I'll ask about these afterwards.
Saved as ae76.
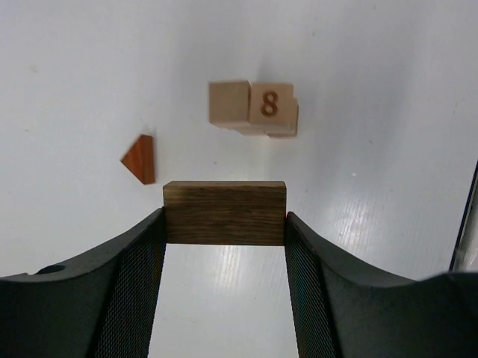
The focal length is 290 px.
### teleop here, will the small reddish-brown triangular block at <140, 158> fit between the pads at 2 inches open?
Yep

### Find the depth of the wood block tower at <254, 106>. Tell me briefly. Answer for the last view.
8.3 inches or so.

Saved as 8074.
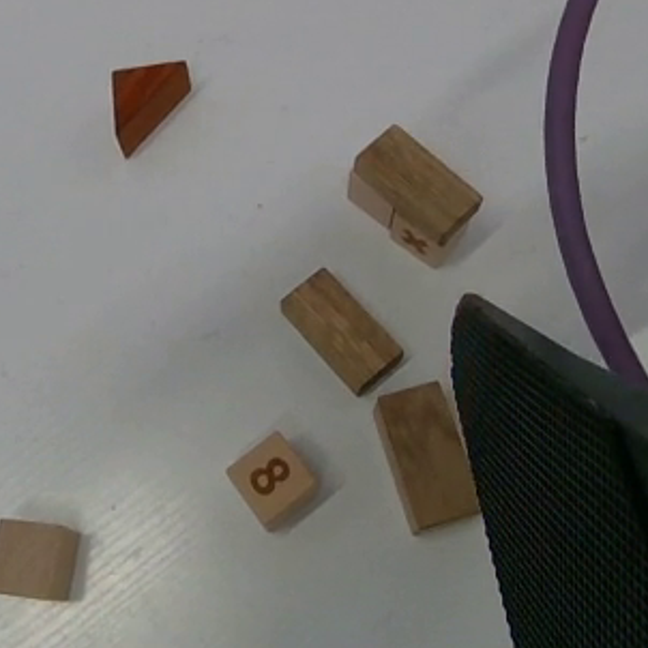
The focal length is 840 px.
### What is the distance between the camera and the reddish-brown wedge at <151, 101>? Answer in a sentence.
I'd say 18.5 inches.

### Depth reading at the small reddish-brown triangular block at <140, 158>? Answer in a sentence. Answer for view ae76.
It's about 13.4 inches away.

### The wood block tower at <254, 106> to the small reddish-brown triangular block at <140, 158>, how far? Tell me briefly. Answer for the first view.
About 7.2 inches.

